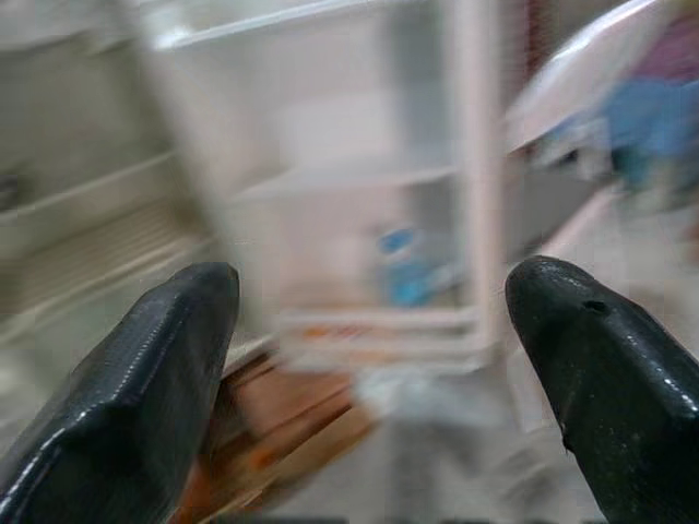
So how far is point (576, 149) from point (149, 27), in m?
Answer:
0.876 m
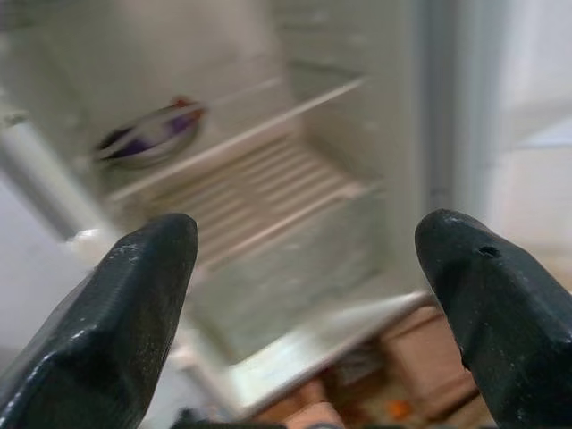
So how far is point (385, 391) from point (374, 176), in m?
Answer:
0.527 m
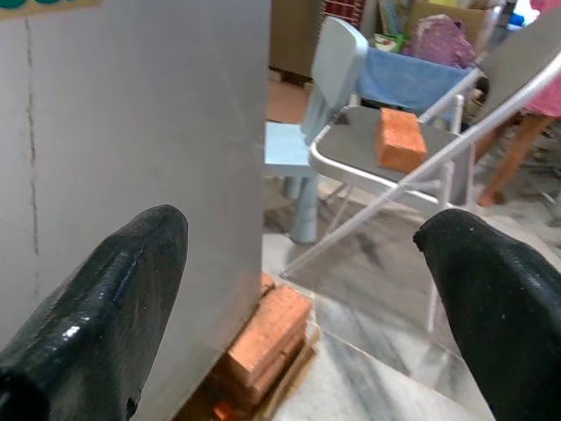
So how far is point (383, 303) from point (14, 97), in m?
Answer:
1.013 m
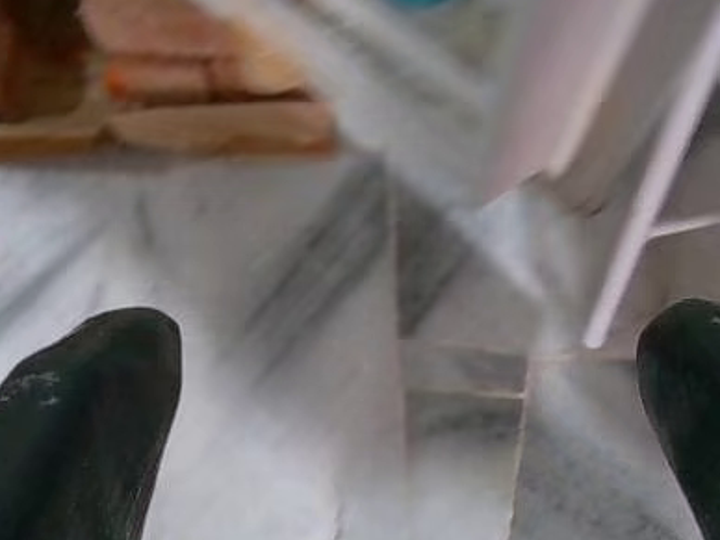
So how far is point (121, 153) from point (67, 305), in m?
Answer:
0.188 m
